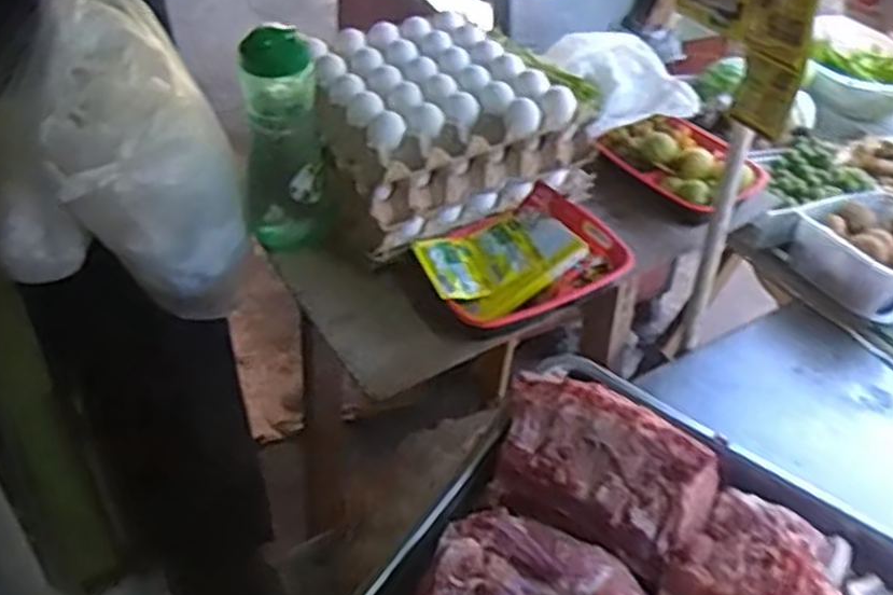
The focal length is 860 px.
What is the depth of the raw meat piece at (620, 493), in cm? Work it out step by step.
Endpoints: (509, 403), (710, 511)
Actual span ≈ 18.1 cm
Span in pixels = √((710 - 509)² + (511 - 403)²) = 228 px
Distance = focal length × actual span / span in pixels = 860 × 18.1 / 228 = 68.3 cm
